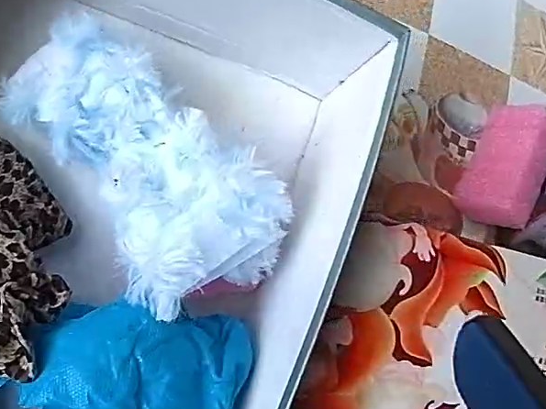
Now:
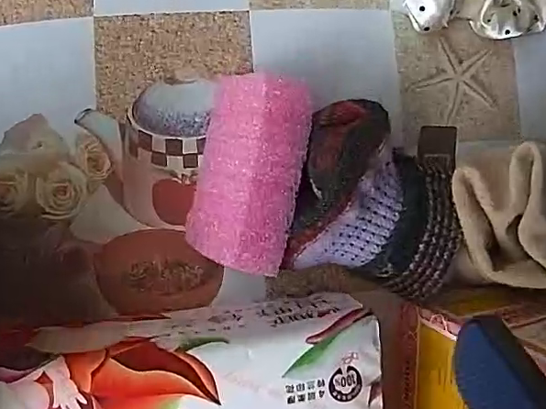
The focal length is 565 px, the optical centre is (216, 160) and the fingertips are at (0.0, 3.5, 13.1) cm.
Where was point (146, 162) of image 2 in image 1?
[437, 140]
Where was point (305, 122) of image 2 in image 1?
out of view
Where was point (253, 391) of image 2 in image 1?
[521, 283]
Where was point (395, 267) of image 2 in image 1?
out of view
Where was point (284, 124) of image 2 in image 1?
out of view
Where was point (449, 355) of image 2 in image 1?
out of view
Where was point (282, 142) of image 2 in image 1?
out of view
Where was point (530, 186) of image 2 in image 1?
out of view
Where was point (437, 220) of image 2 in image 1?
out of view
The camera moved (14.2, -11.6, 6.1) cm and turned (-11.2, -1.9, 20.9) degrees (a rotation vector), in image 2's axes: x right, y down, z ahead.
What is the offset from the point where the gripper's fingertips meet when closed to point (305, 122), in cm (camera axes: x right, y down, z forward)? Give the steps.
Match in image 1: out of view, so can't triangulate
Depth by eye: about 19.5 cm
Right of the camera = (x - centre x) * depth / focal length = (305 - 216) * 19.5 / 565 = 3.1 cm
Down from the camera = (y - centre y) * depth / focal length = (122 - 160) * 19.5 / 565 = -1.3 cm
Offset = (right, down, depth) - fingertips = (3.1, -1.3, 19.5) - (0.0, 3.5, 13.1) = (3.1, -4.8, 6.4) cm
Would the fingertips close on that exact spot? no
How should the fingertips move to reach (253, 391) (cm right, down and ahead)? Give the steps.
Match in image 1: (521, 283)
Lens distortion: large, but it mostly cancels out here
With the camera's turn undone = (521, 283) rotated by (11.2, 1.9, -20.9) degrees = (548, 53)
Parallax in y = 53 - 391 = -338 px
Pixels from centre = 53 - 160 = -107 px
Depth = (focal length * move down - pixels from centre * move ahead) / parallax = (565 * (-11.6) - (-107) * 6.1) / (-338) = (-6554 - (-652.7)) / (-338) = -5901.3 / (-338) = 17.5 cm
Right of the camera: about 1.2 cm
Down from the camera: about 7.6 cm
Offset = (right, down, depth) - fingertips = (1.2, 7.6, 17.5) - (0.0, 3.5, 13.1) = (1.2, 4.1, 4.4) cm
Would the fingertips close on that exact spot? no
